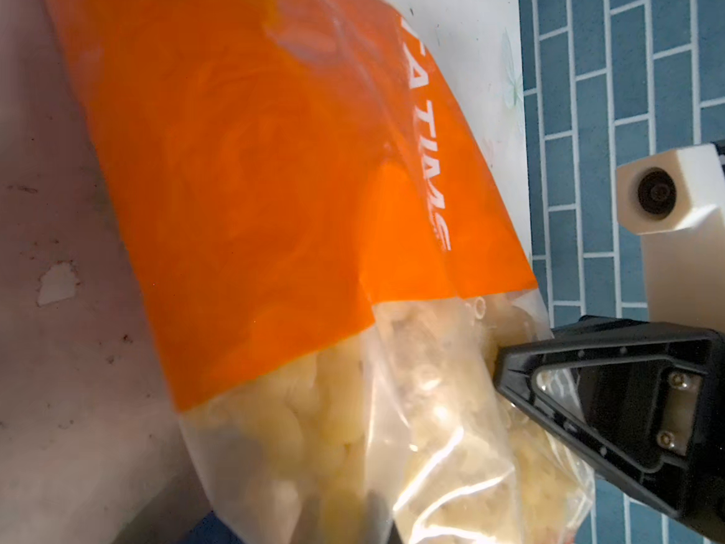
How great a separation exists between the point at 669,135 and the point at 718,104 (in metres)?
0.049

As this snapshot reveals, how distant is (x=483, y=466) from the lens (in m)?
0.110

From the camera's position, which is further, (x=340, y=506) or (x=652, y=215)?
(x=652, y=215)

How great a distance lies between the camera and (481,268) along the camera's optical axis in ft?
0.490

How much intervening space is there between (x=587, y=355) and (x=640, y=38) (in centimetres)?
51.5

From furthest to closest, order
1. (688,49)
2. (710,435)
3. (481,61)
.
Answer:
(688,49), (481,61), (710,435)

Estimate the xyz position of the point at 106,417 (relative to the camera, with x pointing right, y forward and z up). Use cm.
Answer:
(-8.0, 12.6, -4.2)

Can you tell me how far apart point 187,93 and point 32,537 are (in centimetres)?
11.8

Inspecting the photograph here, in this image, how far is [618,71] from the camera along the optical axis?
531 millimetres

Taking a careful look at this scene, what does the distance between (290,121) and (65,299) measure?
0.283 ft

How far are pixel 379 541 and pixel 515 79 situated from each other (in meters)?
0.526

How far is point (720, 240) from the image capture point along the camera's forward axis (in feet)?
0.543

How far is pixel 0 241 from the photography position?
10.5 centimetres

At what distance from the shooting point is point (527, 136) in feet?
1.954

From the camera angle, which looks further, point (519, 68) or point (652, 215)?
point (519, 68)

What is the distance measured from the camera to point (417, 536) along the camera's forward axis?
95 mm

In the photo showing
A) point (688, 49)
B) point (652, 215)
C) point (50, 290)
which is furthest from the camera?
point (688, 49)

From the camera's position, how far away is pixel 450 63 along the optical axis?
353 millimetres

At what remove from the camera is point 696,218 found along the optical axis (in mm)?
169

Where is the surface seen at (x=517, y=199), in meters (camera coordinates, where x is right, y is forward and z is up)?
(0.179, 0.499, 0.078)

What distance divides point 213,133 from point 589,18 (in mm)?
617

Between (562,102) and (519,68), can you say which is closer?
(519,68)

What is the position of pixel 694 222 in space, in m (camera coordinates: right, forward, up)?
(0.129, 0.171, 0.018)
